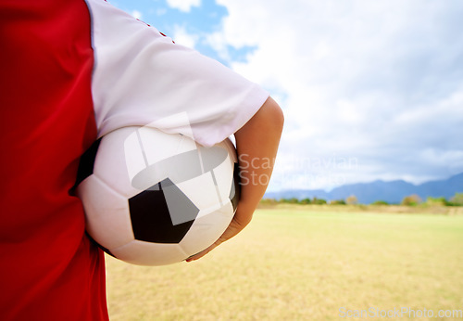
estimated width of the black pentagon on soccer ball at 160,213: 93 millimeters
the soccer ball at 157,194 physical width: 220 millimeters
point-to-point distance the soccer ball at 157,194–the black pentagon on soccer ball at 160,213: 31 millimeters
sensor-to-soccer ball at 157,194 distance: 412 millimeters
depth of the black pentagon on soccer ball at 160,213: 425 millimeters
